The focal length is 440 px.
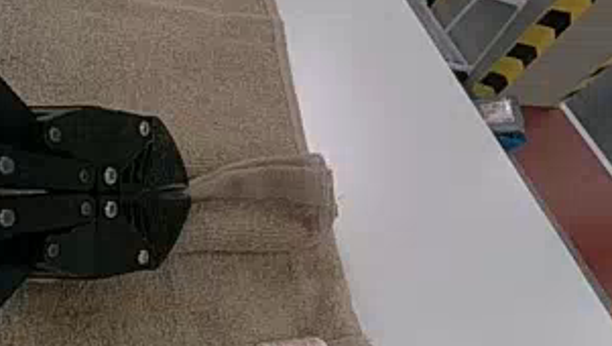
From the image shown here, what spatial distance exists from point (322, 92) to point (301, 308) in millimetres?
178

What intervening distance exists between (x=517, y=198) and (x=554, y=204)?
1.920 meters

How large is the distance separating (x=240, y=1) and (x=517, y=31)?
2.023 meters

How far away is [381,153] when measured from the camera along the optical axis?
33.1 centimetres

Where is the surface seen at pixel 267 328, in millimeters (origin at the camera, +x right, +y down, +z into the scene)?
(-19, 77, 217)

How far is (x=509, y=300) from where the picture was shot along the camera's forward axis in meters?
0.294

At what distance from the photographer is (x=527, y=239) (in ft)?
1.124

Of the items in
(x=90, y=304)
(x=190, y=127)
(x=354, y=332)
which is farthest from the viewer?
(x=190, y=127)

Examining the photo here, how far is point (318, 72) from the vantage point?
359 millimetres

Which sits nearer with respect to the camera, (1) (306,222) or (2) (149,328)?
(2) (149,328)

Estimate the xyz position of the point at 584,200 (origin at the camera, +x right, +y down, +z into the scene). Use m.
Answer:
(1.435, 0.140, 2.163)

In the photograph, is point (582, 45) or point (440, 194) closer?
point (440, 194)

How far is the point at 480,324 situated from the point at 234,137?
19.7 centimetres

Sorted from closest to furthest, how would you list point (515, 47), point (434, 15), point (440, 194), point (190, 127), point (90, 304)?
point (90, 304) → point (190, 127) → point (440, 194) → point (515, 47) → point (434, 15)

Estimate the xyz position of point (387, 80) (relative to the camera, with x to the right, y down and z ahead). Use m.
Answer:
(0.073, -0.083, 0.394)

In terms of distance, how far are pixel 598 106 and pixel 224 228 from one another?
363.6 cm

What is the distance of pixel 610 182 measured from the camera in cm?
243.8

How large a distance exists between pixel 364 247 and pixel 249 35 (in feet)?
0.610

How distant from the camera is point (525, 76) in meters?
2.189

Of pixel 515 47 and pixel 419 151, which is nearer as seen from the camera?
pixel 419 151

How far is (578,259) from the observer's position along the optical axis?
5.989 ft

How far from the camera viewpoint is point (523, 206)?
366 mm

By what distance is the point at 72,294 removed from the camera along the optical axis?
0.190 m
